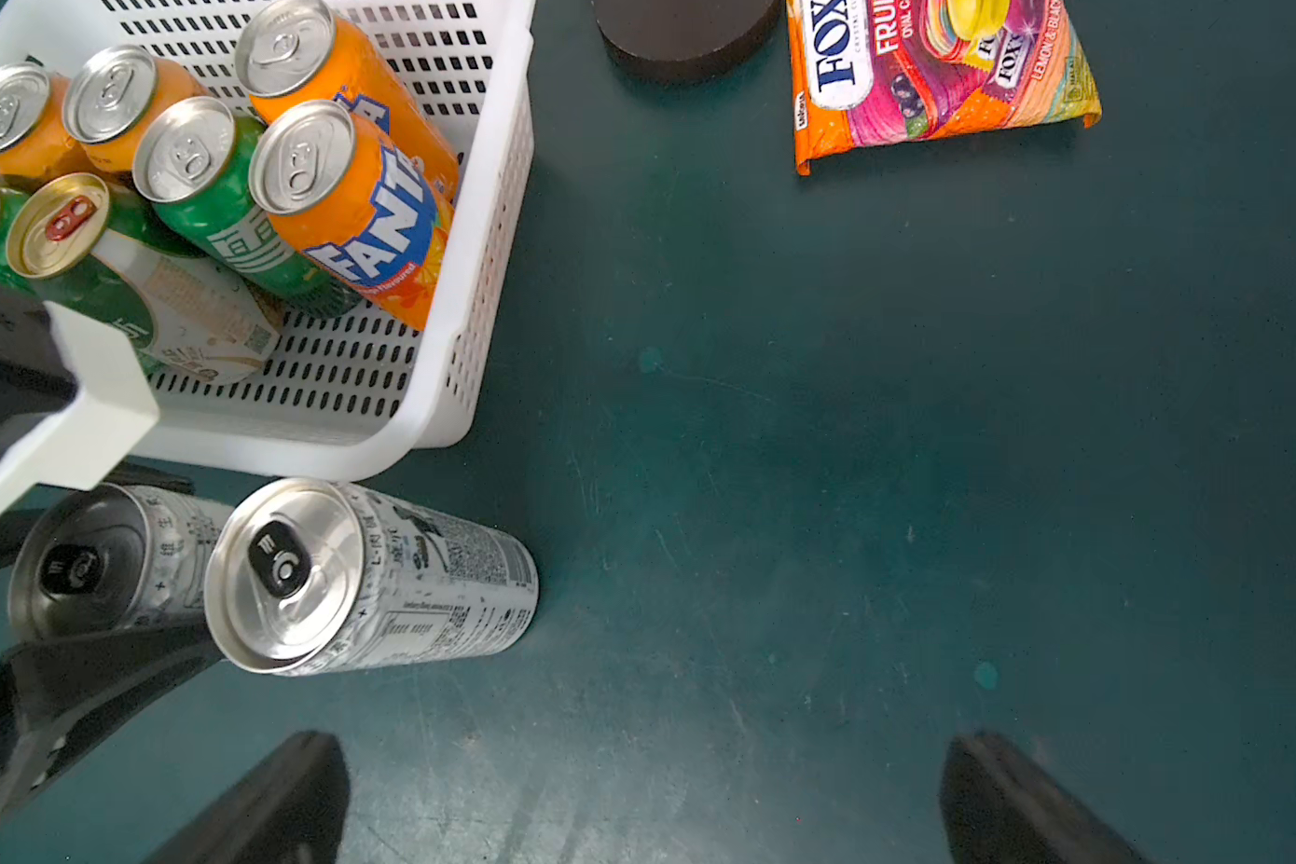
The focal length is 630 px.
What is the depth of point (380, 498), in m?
0.215
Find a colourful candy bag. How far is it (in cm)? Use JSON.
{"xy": [932, 29], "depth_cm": 34.0}
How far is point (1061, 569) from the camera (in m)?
0.283
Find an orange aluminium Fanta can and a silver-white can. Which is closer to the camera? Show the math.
Orange aluminium Fanta can: at (342, 192), depth ≈ 27.1 cm
Silver-white can: at (348, 577), depth ≈ 18.9 cm
Comparison: 18.9 < 27.1
Closer: silver-white can
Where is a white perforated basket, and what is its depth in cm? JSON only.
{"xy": [361, 390], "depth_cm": 37.7}
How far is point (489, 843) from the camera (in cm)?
29.6
